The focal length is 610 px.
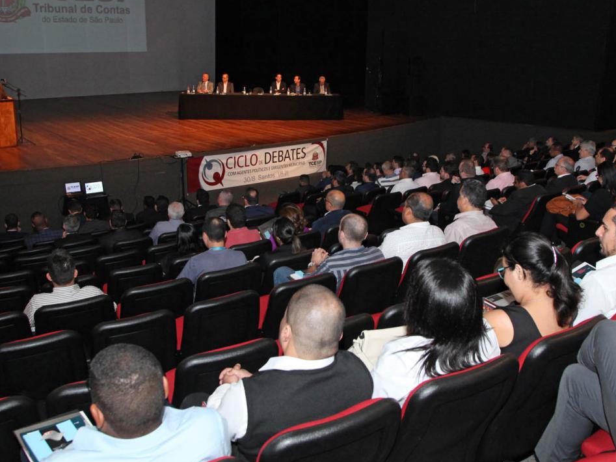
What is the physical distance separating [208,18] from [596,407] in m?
16.1

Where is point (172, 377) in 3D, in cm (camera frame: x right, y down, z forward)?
(-66, 71, 301)

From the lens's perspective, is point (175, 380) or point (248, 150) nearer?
point (175, 380)

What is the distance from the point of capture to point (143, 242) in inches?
219

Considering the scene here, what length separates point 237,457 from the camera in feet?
5.50

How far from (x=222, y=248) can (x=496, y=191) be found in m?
3.66

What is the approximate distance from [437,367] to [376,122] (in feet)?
38.6

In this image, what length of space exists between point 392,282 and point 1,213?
685 cm

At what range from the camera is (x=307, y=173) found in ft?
36.8

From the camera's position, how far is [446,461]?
2095mm

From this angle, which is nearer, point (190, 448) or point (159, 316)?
point (190, 448)

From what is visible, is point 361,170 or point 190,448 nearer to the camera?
point 190,448

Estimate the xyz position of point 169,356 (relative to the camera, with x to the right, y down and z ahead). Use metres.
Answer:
(-0.74, 0.66, 3.31)

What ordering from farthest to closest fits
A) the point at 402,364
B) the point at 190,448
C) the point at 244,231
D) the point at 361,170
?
the point at 361,170 > the point at 244,231 > the point at 402,364 > the point at 190,448

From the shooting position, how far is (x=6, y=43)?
13.4 metres

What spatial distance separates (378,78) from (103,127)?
6.49m

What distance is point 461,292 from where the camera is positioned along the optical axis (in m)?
2.02

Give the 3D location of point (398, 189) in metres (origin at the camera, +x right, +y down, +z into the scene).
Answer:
(1.08, -0.50, 7.23)

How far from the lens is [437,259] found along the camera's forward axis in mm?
2133

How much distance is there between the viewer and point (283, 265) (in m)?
4.25

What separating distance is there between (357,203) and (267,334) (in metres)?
3.65

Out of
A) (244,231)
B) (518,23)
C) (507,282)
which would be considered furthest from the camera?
(518,23)

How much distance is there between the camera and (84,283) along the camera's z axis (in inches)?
163
